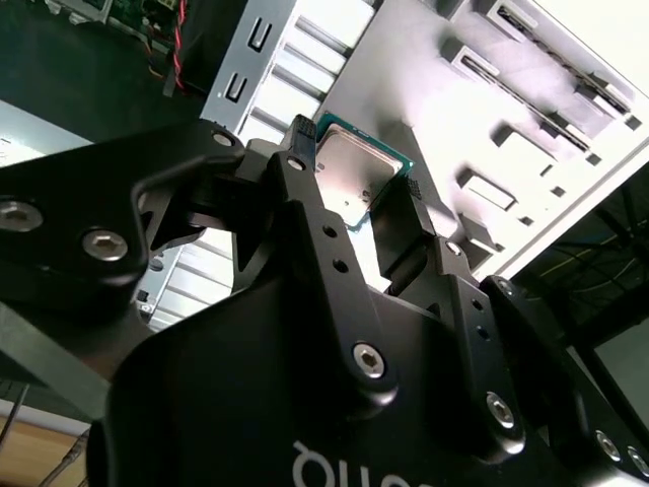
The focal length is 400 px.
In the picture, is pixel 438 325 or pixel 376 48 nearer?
pixel 438 325

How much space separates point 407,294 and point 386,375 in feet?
0.19

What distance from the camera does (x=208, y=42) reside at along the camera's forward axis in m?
0.16

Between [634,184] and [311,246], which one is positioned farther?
[634,184]

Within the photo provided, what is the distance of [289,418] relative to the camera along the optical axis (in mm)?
62

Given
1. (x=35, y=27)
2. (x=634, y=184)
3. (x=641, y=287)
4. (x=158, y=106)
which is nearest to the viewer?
(x=35, y=27)

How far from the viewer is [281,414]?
6.1 centimetres

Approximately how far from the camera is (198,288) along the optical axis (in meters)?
0.46

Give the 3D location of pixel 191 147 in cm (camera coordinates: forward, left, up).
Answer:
(9.9, 3.2, 2.3)

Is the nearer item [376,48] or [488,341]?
[488,341]

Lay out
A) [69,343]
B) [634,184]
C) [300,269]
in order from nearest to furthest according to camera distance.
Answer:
1. [69,343]
2. [300,269]
3. [634,184]

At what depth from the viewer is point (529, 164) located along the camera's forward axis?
35.0 centimetres

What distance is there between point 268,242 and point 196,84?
108 mm

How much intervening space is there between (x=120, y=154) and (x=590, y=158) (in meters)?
0.41

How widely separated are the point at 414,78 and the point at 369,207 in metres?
0.20

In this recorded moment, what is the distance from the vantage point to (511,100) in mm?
327

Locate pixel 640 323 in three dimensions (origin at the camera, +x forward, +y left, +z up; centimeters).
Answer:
(120.8, -96.8, -24.7)

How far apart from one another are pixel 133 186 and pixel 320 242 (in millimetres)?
39

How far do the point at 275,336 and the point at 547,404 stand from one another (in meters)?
0.07

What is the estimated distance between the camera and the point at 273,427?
59 mm

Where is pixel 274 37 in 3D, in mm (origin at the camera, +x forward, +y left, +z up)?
(148, 18, 76)

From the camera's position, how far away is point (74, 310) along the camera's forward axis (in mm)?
63

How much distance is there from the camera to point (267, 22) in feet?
0.48
